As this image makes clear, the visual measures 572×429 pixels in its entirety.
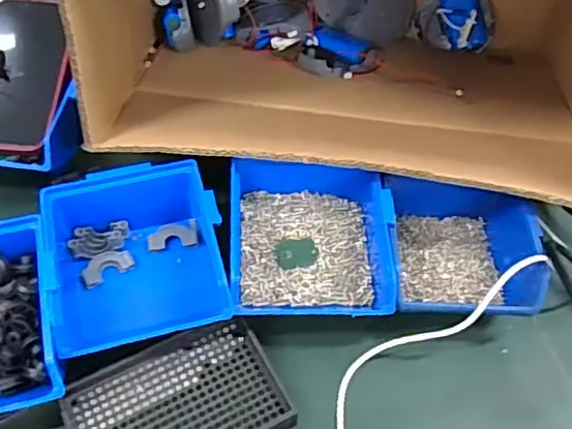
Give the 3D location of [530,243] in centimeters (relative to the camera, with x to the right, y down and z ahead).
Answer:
(18.3, 2.2, 46.7)

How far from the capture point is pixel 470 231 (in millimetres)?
529

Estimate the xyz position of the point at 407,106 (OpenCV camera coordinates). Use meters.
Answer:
(0.112, -0.100, 0.575)

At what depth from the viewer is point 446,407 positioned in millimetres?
442

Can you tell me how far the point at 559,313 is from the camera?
0.489 meters

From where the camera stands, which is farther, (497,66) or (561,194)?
(497,66)

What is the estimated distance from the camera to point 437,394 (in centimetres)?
44.8

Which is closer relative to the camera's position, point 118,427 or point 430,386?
point 118,427

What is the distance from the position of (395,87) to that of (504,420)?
318 mm

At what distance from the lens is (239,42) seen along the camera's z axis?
63.2 centimetres

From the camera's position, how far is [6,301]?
456 mm

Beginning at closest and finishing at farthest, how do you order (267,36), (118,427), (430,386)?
(118,427) < (430,386) < (267,36)

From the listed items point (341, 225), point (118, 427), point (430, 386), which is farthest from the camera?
point (341, 225)

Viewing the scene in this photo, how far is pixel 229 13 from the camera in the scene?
58.4 centimetres

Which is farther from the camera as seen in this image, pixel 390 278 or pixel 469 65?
pixel 469 65

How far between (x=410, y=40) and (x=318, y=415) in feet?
1.379

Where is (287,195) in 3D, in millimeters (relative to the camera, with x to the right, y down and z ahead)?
(1, -15, 510)

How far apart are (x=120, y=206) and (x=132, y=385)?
0.151m

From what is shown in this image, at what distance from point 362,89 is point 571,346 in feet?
0.954

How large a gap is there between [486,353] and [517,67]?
1.060ft

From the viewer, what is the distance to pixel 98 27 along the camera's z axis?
45.9 cm

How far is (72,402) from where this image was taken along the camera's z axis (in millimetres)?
414

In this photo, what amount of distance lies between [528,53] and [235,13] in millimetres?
312
